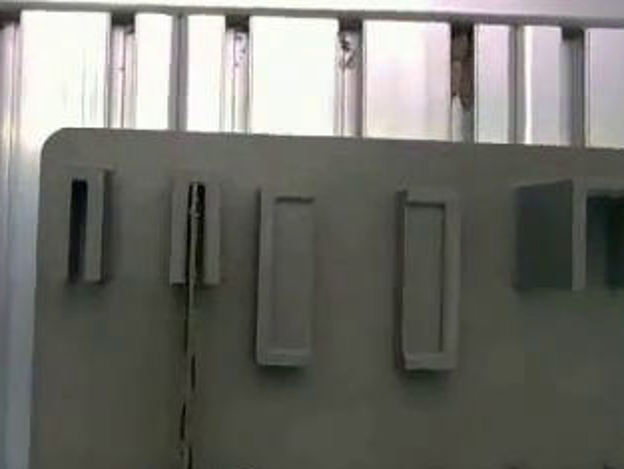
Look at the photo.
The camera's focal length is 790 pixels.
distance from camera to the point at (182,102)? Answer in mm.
about 270mm
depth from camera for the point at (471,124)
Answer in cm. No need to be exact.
about 29cm
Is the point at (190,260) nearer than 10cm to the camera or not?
no
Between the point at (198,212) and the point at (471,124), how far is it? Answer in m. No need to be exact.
about 0.11m
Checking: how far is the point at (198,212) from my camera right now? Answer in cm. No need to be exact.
about 24cm
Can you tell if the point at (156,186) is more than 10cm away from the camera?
yes
